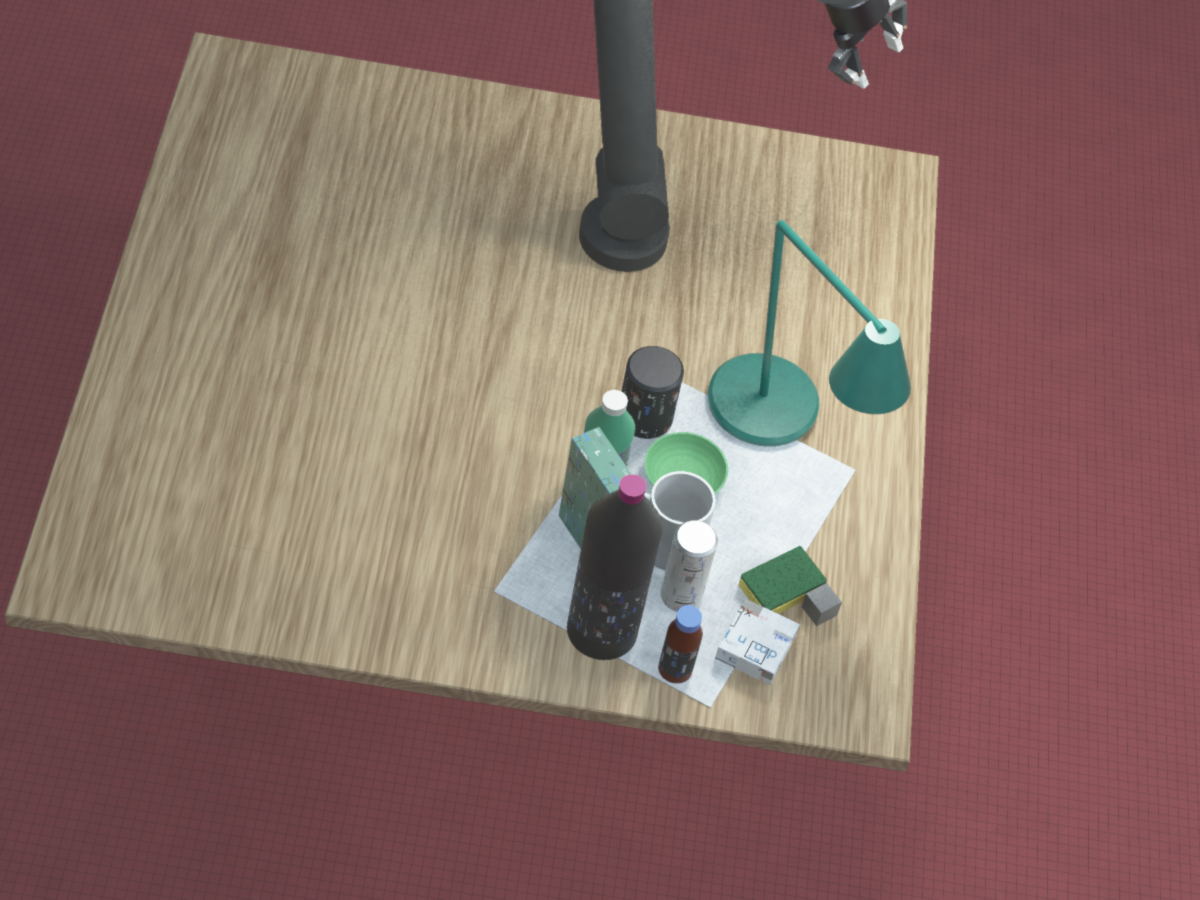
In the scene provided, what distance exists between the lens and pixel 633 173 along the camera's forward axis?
3026mm

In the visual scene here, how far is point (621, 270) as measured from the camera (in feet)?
10.327

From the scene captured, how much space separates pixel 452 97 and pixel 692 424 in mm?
652

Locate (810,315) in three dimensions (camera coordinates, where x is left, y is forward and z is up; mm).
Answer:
(-288, 3146, 184)

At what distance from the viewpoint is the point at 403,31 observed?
4246mm

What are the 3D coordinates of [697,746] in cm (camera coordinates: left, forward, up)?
(-14.6, 344.3, -44.4)

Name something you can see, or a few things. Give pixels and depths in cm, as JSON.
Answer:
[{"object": "box", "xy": [757, 641], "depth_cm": 279.6}, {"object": "bowl", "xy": [687, 458], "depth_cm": 297.4}]

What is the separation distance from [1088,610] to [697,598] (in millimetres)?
1072

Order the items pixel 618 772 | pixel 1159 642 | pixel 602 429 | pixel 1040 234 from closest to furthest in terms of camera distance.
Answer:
pixel 602 429 → pixel 618 772 → pixel 1159 642 → pixel 1040 234

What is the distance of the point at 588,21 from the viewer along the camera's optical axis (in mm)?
4315

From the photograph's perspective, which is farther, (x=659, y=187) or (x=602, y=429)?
(x=659, y=187)

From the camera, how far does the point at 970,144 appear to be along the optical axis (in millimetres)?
4237

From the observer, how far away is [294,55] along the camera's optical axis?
332.5 centimetres

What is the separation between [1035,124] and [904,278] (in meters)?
1.207

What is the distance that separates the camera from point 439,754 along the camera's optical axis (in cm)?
338.8

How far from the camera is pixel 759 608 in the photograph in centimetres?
282.4

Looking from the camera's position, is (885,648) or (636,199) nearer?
(885,648)

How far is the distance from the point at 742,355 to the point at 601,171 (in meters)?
0.312
